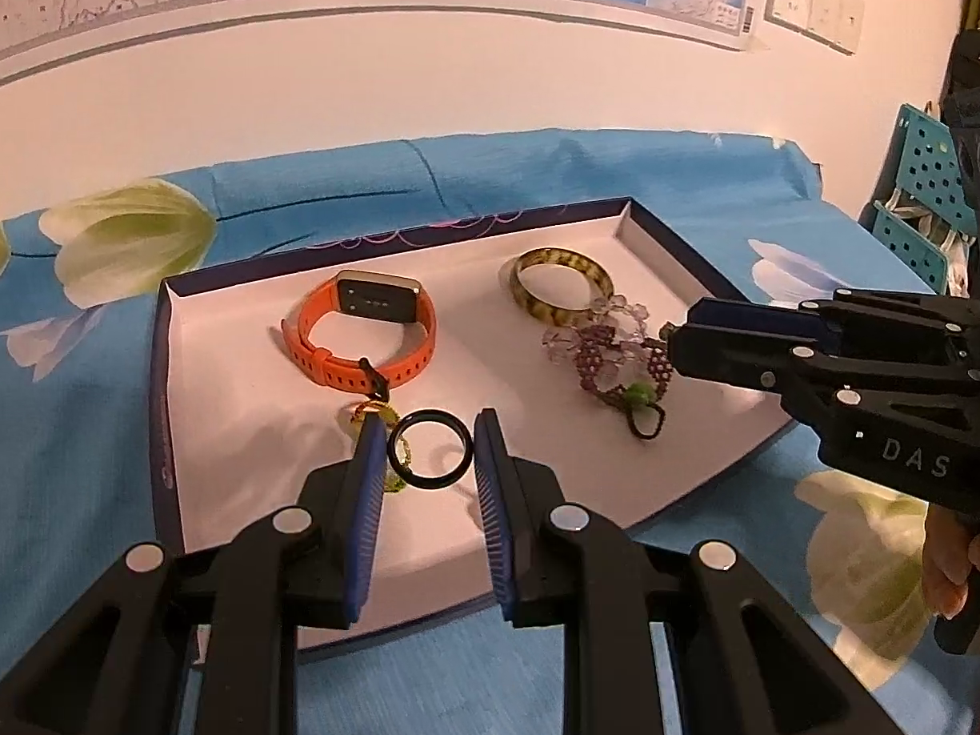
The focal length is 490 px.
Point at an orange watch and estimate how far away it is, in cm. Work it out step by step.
Location: (393, 299)
Endpoints: (307, 374), (423, 290)
Apparent span = √((423 − 307)² + (374 − 290)²) = 143 px
Real span ≈ 6.9 cm
Depth = focal length × real span ÷ apparent span = 490 × 6.9 ÷ 143 = 23.6 cm
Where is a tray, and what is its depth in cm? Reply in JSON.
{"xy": [242, 426], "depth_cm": 19.9}
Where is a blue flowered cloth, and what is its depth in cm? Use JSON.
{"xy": [33, 479], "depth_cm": 15.9}
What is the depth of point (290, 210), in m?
0.309
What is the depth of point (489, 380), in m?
0.228
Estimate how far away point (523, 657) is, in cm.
13.4
